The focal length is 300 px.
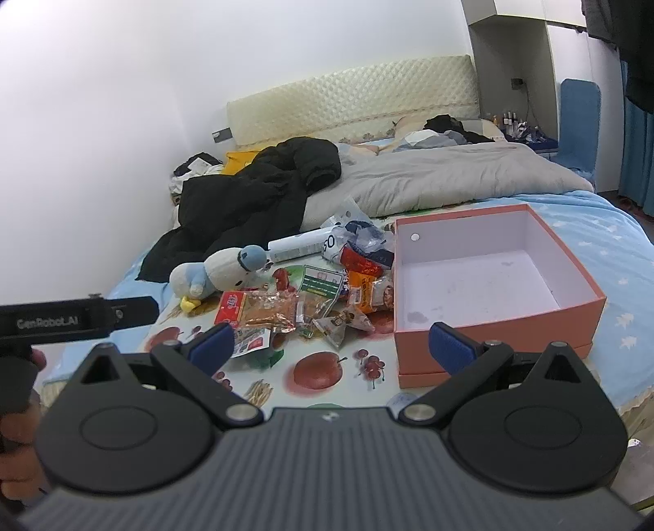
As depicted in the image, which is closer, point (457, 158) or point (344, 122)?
point (457, 158)

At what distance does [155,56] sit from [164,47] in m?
0.186

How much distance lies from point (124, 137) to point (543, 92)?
8.761ft

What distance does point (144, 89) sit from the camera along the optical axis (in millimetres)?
1602

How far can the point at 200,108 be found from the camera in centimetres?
204.1

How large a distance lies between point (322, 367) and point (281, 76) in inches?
80.96

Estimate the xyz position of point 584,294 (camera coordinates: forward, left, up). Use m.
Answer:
(0.328, -0.372, -0.061)

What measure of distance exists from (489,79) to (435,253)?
5.911 feet

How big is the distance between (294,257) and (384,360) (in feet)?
1.384

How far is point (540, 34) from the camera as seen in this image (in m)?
1.135

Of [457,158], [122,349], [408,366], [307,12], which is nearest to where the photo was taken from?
[408,366]

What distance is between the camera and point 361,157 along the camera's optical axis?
4.018 ft

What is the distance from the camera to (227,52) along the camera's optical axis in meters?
1.801

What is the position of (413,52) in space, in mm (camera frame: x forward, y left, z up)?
(1698, -558, 1381)

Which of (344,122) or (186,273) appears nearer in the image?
(186,273)

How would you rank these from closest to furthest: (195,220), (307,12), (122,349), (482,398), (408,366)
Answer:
(482,398) < (408,366) < (122,349) < (195,220) < (307,12)

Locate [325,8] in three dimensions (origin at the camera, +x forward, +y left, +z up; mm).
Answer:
(1597, 44, 1699)

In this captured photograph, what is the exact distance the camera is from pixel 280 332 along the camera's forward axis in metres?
0.543

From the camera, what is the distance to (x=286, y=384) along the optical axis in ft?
1.487

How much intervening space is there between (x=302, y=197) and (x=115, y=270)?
46.47 inches

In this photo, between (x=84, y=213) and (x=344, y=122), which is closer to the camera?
(x=84, y=213)

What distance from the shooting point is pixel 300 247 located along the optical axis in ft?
2.573

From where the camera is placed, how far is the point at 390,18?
5.213 ft
